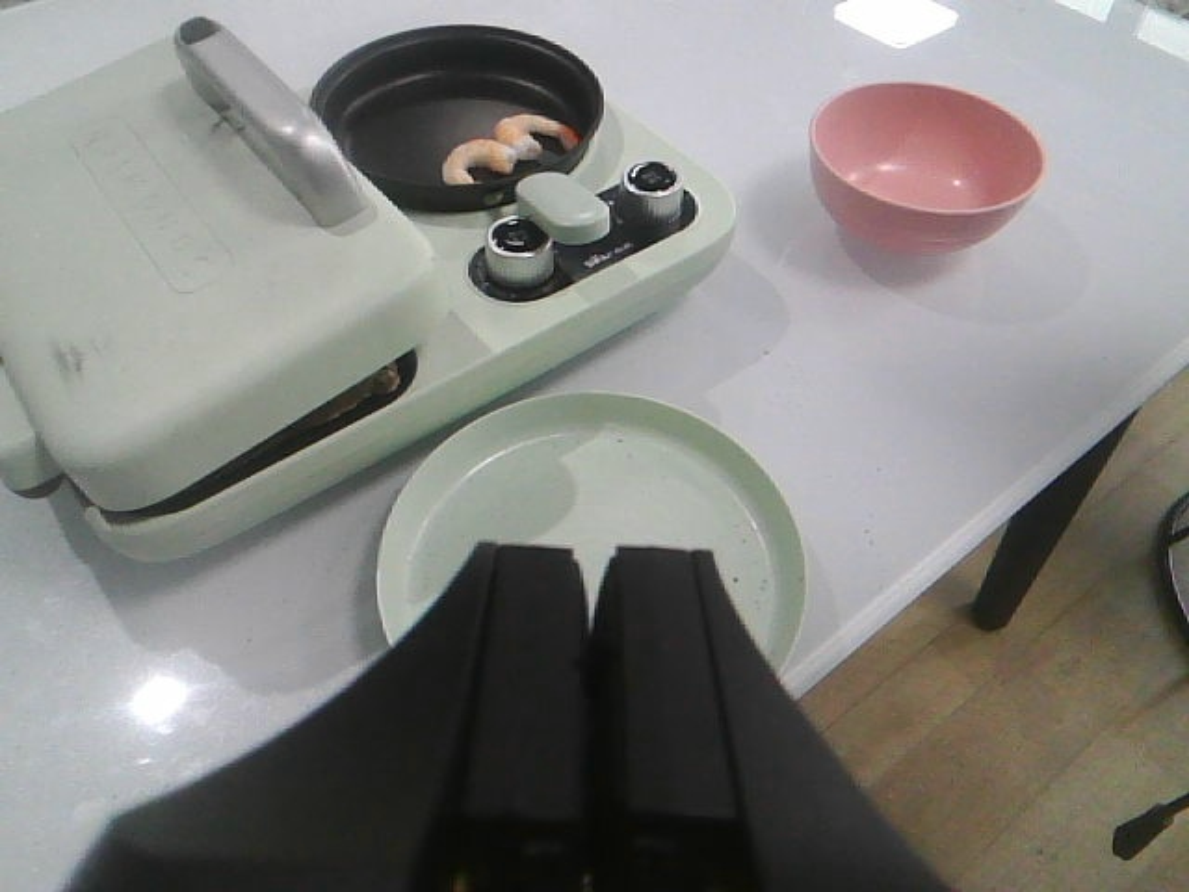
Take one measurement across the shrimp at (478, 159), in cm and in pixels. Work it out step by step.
True size ~ 4.2 cm
Endpoints: (442, 169), (514, 150)
Size in the image = sqrt((514 - 442)**2 + (169 - 150)**2) = 74 px
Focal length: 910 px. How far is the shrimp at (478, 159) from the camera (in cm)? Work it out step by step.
Distance from the camera = focal length * true size / size in the image = 910 * 4.2 / 74 = 51.6 cm
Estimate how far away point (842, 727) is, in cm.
115.5
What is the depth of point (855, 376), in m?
0.50
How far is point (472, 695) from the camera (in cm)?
8.3
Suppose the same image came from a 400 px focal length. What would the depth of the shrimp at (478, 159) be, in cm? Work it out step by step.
Distance from the camera = focal length * true size / size in the image = 400 * 4.2 / 74 = 22.7 cm
